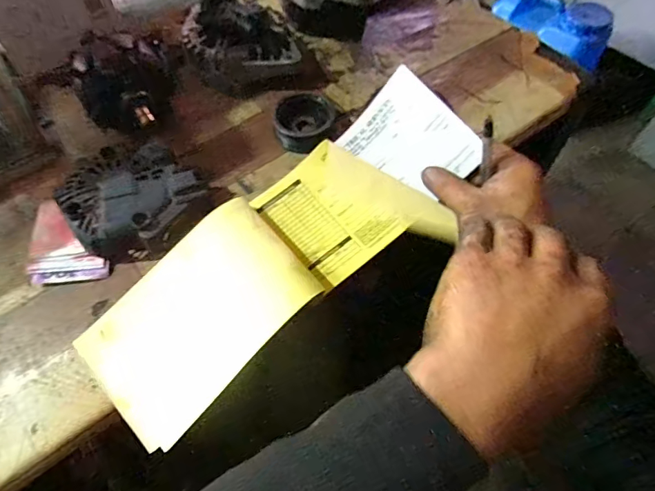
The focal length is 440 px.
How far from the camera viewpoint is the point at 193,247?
35.6cm

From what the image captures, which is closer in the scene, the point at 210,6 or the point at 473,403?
the point at 473,403

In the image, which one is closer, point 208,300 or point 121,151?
point 208,300

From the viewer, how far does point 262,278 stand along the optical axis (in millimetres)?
348

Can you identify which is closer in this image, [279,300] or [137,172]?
[279,300]

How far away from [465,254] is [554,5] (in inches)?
53.62

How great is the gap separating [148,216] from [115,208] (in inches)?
1.18

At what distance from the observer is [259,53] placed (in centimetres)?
47.4

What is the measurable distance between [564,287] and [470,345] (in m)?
0.064

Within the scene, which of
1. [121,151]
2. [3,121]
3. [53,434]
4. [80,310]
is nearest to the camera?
[53,434]

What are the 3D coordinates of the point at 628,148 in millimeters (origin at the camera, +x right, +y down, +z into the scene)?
(969, -314, 1507)

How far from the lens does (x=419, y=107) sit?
40.1 cm

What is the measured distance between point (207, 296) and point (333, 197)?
14.2 cm

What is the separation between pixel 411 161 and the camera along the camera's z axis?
0.417 meters

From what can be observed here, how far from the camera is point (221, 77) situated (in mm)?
479

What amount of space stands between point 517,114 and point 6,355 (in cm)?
53.7

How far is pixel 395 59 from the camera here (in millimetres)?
524

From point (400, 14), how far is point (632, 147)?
1.282 meters

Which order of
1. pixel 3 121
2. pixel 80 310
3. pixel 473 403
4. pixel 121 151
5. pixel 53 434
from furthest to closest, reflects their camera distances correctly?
pixel 3 121 → pixel 121 151 → pixel 80 310 → pixel 53 434 → pixel 473 403

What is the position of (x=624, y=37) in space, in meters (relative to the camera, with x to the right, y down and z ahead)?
(0.942, -0.665, 1.485)

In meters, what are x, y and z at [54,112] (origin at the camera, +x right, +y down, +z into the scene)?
(-0.313, -0.153, 0.486)

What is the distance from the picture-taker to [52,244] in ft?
1.255

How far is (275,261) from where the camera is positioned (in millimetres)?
351
